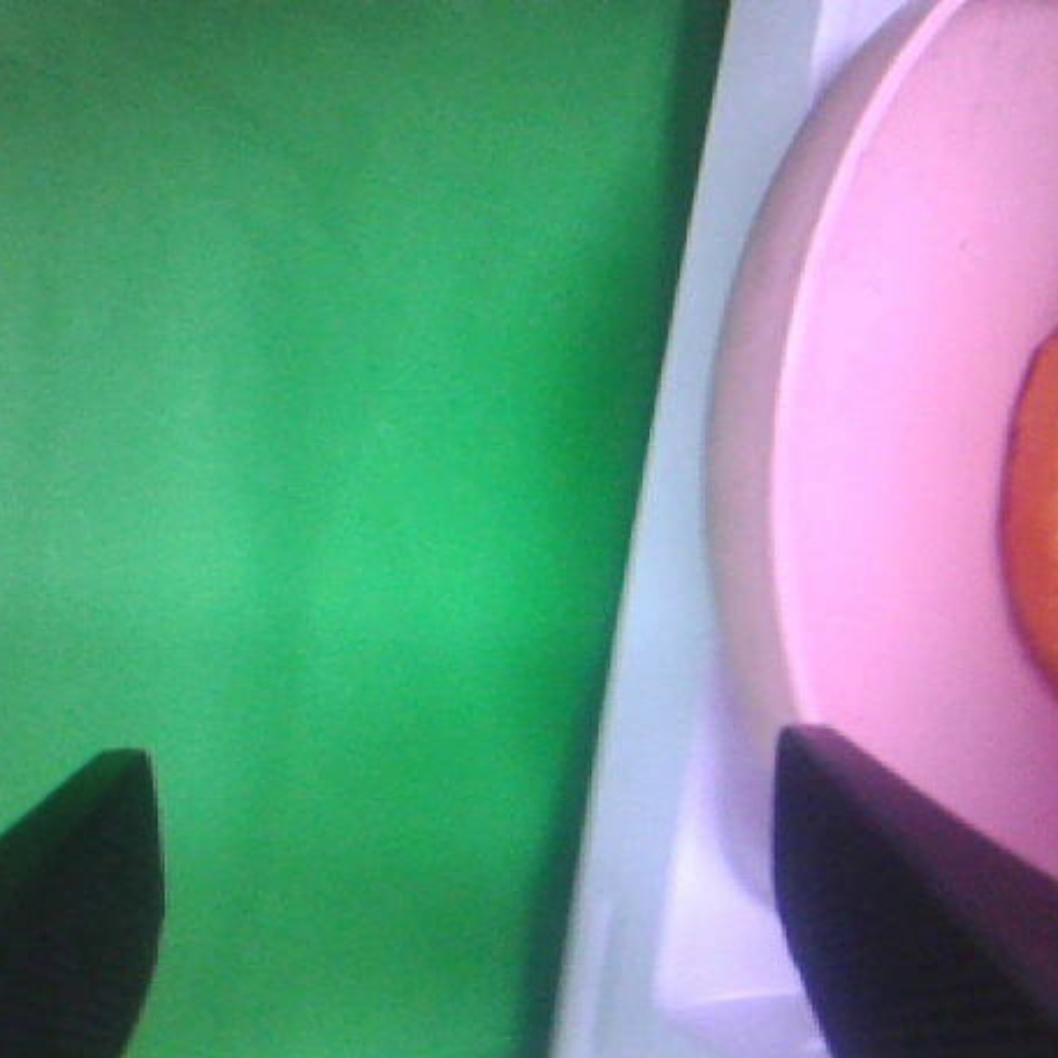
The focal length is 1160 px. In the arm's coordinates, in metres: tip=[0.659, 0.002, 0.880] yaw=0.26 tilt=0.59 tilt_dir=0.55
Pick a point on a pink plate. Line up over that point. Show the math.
Pink plate: at (838, 393)
Going straight down, the gripper lands at: (118, 618)
Gap right in the picture ≈ 0.119 m
Gap up in the picture ≈ 0.041 m
Picture right, in the arm's axes = (cos(yaw), sin(yaw)) = (cos(0.26), sin(0.26)) = (0.966, 0.257)
Picture up, in the arm's axes = (-sin(yaw), cos(yaw)) = (-0.257, 0.966)
Move = gap right × picture right + gap up × picture up = 0.119 × (0.966, 0.257) + 0.041 × (-0.257, 0.966) = (0.104, 0.070) m
Goal = tip + move = (0.659, 0.002) + (0.104, 0.070) = (0.763, 0.072) m
Length of the move = √(0.104² + 0.070²) = 0.125 m
Lined up before the move (within 0.02 m)? 0.125 ≥ 0.02, so no
